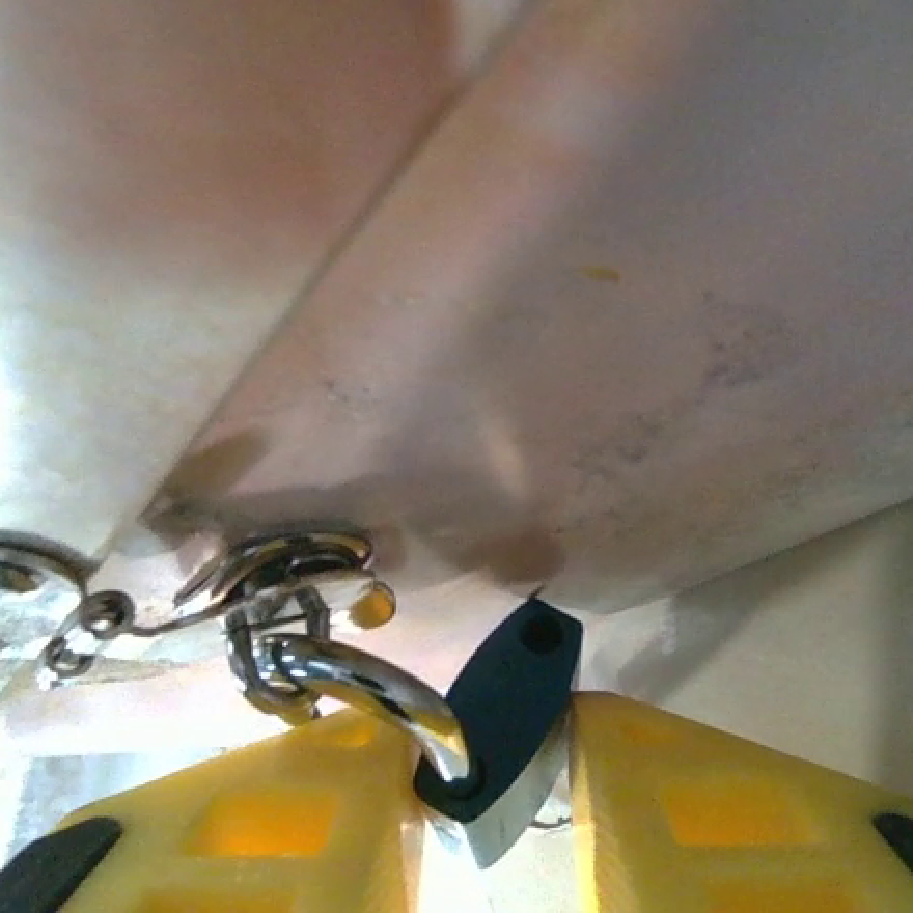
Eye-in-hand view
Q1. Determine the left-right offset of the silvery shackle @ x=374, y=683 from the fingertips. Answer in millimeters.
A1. left 11

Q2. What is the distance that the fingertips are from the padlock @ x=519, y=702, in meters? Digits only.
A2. 0.009

